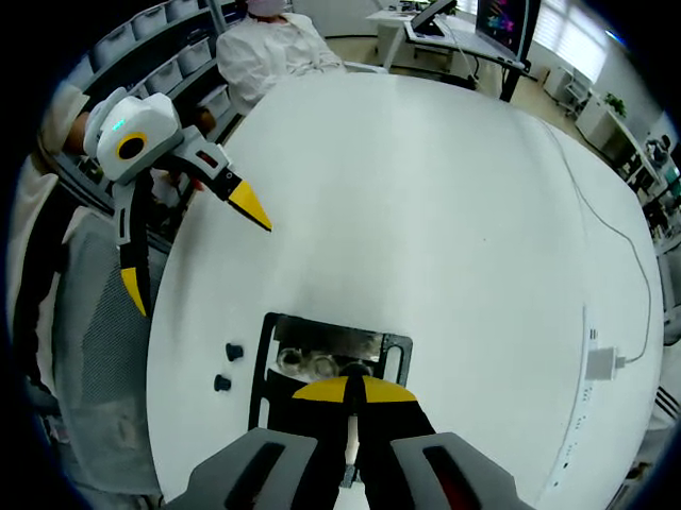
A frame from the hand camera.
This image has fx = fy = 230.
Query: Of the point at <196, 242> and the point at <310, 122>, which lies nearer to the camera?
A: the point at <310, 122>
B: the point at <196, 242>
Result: B: the point at <196, 242>
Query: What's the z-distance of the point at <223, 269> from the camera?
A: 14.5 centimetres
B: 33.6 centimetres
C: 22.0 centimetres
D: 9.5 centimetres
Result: C: 22.0 centimetres
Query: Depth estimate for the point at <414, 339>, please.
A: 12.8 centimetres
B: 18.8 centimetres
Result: B: 18.8 centimetres
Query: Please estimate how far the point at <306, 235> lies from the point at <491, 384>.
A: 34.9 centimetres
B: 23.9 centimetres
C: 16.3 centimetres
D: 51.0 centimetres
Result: B: 23.9 centimetres
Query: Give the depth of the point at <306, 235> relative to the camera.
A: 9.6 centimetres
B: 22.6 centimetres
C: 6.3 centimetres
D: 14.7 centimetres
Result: B: 22.6 centimetres
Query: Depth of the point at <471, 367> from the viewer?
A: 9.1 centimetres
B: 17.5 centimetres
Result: B: 17.5 centimetres
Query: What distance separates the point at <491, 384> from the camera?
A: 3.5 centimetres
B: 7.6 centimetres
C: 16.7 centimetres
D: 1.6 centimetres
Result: C: 16.7 centimetres
